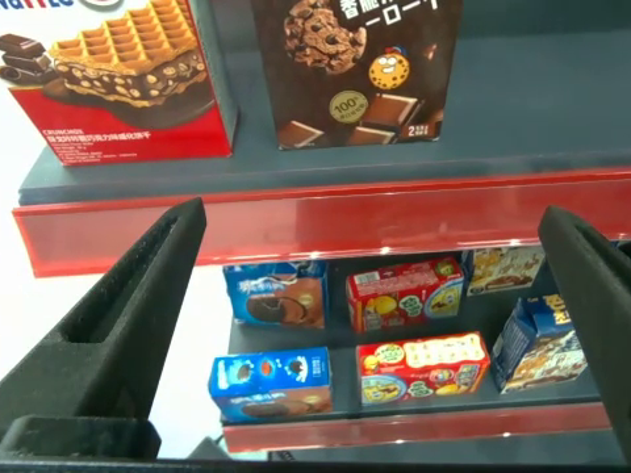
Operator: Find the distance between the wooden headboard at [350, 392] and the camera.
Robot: No wooden headboard in view
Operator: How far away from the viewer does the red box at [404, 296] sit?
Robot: 54.1 cm
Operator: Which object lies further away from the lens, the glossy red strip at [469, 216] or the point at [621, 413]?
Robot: The glossy red strip at [469, 216]
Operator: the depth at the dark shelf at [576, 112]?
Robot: 24.9 cm
